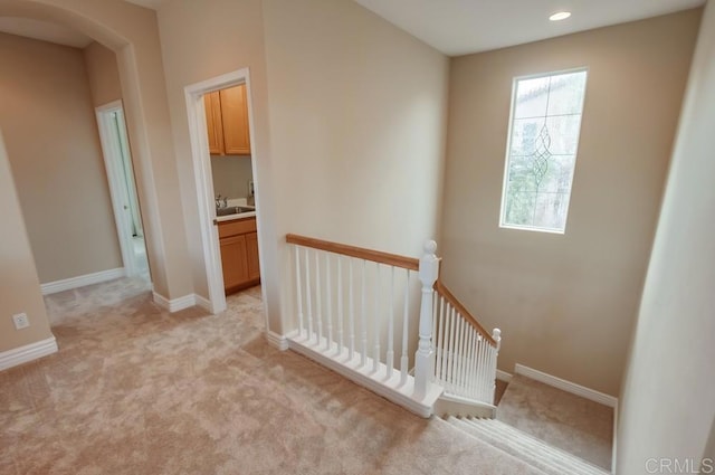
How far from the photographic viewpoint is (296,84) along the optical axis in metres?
2.22

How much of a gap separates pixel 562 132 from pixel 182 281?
446cm

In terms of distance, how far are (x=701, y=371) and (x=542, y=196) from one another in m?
3.11

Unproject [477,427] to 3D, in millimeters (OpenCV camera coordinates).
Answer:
(905, 1431, 2377)

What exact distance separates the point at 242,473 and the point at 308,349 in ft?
3.04

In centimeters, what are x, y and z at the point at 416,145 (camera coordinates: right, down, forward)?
(68, -106, 367)

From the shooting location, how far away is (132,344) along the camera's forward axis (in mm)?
2596

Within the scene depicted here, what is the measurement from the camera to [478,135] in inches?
159

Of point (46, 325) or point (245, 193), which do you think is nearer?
point (46, 325)

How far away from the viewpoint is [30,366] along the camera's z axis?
2.30 metres

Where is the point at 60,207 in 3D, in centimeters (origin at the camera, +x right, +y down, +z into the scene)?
(-341, -35, 363)

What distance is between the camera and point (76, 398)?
1988 millimetres

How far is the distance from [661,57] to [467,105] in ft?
5.91

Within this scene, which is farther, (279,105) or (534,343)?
(534,343)

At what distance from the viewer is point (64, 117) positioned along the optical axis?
352 centimetres

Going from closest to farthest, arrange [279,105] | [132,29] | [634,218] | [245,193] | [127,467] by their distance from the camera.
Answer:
[127,467], [279,105], [132,29], [634,218], [245,193]

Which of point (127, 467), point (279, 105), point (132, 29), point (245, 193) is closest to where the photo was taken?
point (127, 467)

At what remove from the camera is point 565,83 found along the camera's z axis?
3498mm

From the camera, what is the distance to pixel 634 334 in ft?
10.1

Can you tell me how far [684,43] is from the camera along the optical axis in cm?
281

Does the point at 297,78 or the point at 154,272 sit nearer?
the point at 297,78

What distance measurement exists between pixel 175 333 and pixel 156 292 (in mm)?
828

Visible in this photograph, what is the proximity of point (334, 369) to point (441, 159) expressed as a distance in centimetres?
313
